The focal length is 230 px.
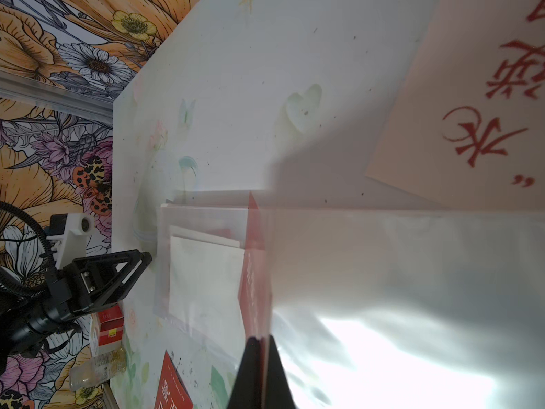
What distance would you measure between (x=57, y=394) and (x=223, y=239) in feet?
2.368

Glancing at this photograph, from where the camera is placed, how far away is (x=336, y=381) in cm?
15.1

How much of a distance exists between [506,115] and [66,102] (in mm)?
766

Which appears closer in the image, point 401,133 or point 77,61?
point 401,133

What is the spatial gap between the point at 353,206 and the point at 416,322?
0.070m

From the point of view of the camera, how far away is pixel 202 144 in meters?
0.289

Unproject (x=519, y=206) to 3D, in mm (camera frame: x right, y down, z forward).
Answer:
(110, 1, 110)

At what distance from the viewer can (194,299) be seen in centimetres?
25.3

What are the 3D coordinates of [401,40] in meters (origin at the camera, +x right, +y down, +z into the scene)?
(0.075, -0.090, 0.145)

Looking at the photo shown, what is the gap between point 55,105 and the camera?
53.2 centimetres

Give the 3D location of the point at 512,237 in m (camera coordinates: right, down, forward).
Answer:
(0.107, 0.014, 0.110)

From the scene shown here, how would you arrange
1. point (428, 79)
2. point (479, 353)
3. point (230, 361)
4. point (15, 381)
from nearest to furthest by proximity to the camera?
1. point (479, 353)
2. point (428, 79)
3. point (230, 361)
4. point (15, 381)

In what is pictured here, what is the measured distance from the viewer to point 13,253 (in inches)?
19.12

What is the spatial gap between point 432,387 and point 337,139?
14.4 cm

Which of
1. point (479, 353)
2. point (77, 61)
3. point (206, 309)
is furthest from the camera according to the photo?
point (77, 61)

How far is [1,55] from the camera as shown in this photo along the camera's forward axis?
16.10 inches

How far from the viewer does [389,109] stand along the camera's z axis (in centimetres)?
14.7

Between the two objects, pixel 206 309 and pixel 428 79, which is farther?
pixel 206 309

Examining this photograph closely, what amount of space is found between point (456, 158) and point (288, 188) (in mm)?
108

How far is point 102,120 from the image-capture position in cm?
60.6

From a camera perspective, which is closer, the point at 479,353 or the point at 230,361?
the point at 479,353

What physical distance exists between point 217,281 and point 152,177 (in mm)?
255

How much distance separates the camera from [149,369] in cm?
38.9
